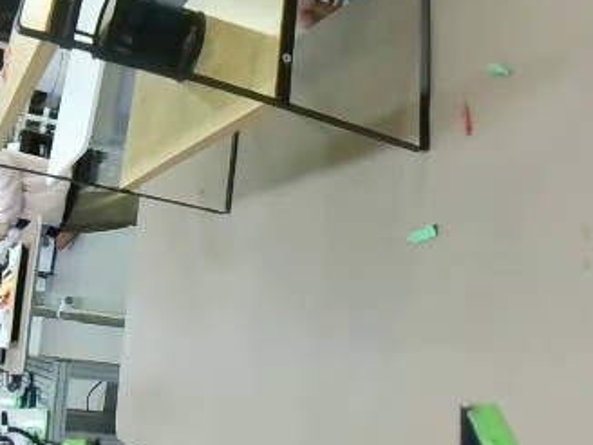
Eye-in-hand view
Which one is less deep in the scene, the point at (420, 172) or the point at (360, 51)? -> the point at (420, 172)
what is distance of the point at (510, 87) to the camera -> ~49.1 centimeters
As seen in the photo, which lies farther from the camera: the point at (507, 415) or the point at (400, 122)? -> the point at (400, 122)
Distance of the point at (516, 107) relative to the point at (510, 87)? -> ~1.7 centimeters
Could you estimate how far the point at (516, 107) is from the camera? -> ~48.7 centimeters
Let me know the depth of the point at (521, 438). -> ~42.4 centimeters
